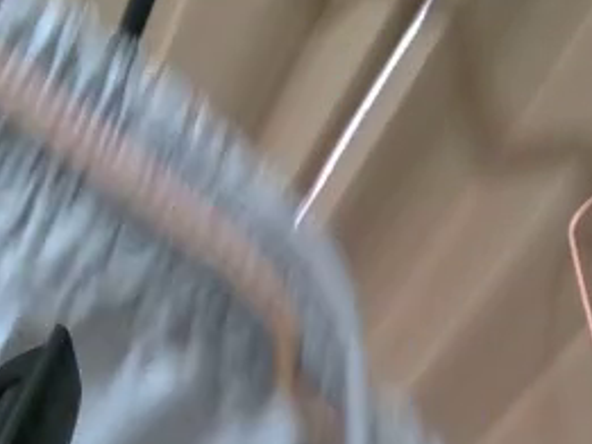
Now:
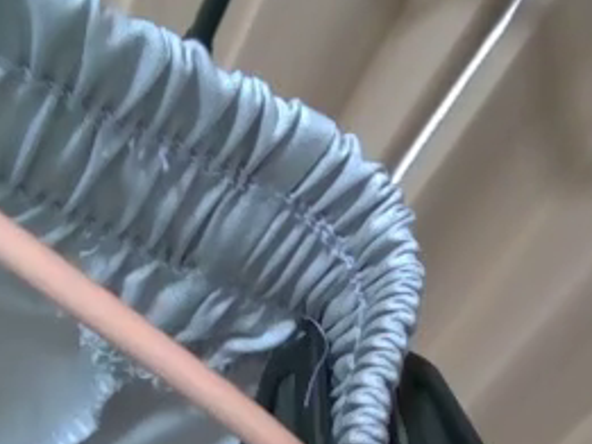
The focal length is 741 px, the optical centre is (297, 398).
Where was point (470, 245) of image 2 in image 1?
[401, 231]
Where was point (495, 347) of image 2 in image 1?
[429, 328]
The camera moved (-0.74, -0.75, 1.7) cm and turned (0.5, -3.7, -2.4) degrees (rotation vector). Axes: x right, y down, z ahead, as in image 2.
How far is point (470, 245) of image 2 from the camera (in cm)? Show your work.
Match in image 1: (401, 231)
Lens distortion: small
Without the rotation = (401, 231) rotated by (-0.5, 3.7, 2.4) degrees = (457, 241)
Parallax in x = 457 - 470 = -13 px
Pixels from centre = 457 - 297 = 160 px
Depth = (focal length * move right - pixels from centre * move ahead) / parallax = (741 * (-0.74) - 160 * 1.7) / (-13) = (-548.34 - 272) / (-13) = -820.34 / (-13) = 63.1 cm
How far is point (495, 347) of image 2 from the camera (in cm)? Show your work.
Match in image 1: (429, 328)
Lens distortion: small
Without the rotation = (429, 328) rotated by (-0.5, 3.7, 2.4) degrees = (482, 340)
Parallax in x = 482 - 495 = -13 px
Pixels from centre = 482 - 297 = 185 px
Depth = (focal length * move right - pixels from centre * move ahead) / parallax = (741 * (-0.74) - 185 * 1.7) / (-13) = (-548.34 - 314.5) / (-13) = -862.84 / (-13) = 66.4 cm
